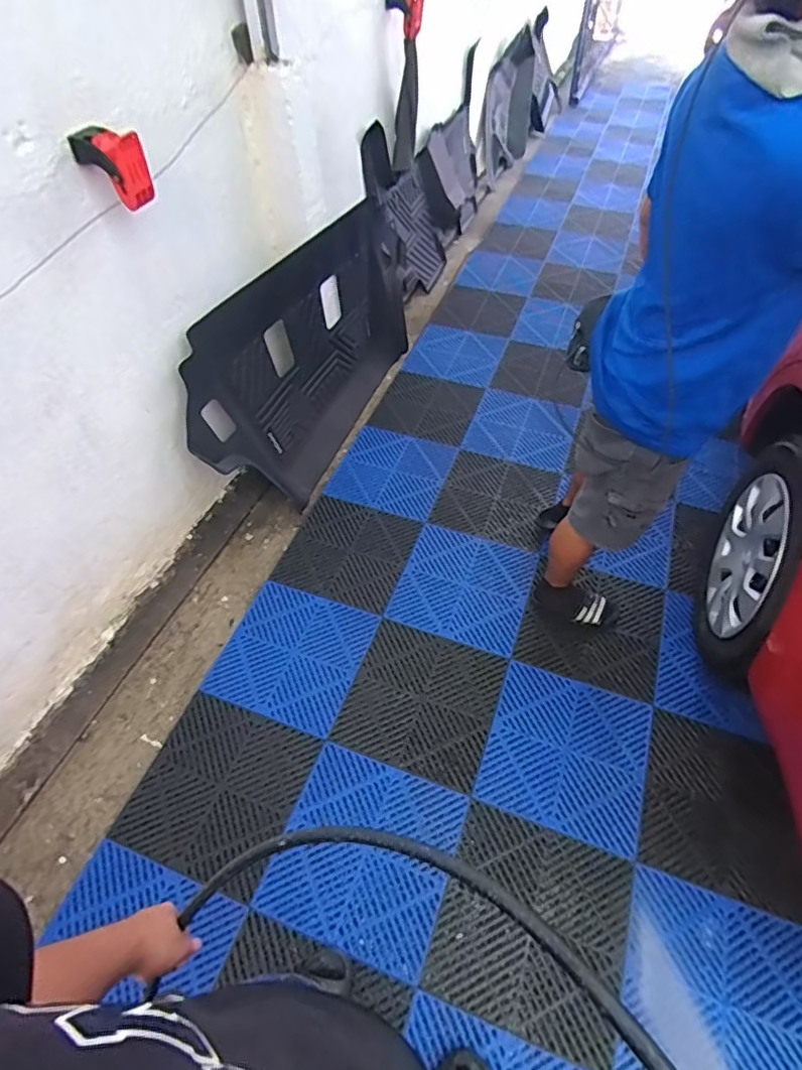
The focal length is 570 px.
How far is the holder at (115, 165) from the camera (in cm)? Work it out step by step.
Endpoints: (96, 126), (133, 211)
True size ~ 19.9 cm
Apparent size = sqrt((133 - 96)**2 + (211 - 126)**2) = 93 px
Distance = focal length * true size / apparent size = 570 * 19.9 / 93 = 122.0 cm
